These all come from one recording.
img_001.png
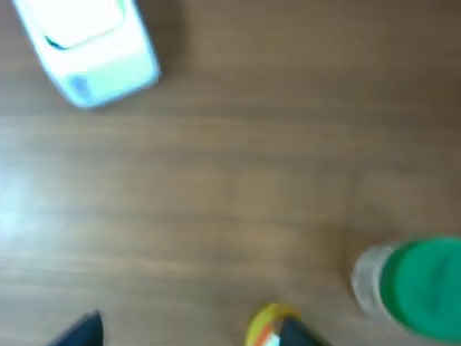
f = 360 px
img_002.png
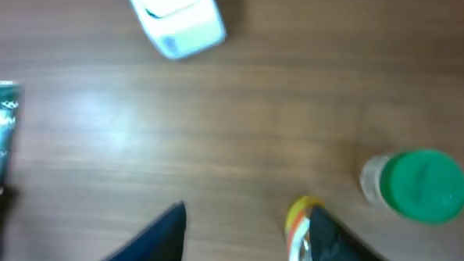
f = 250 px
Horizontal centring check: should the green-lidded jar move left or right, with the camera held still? left
